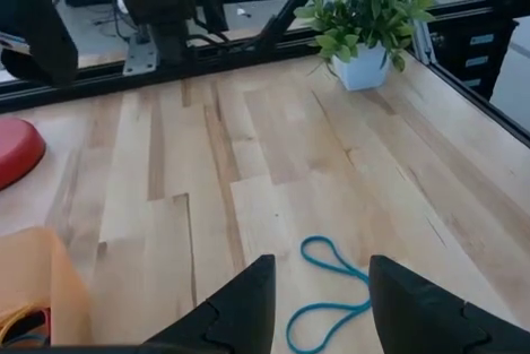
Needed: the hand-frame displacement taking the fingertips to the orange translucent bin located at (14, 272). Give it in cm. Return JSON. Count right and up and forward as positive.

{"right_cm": -21.7, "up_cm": -8.3, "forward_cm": 14.1}

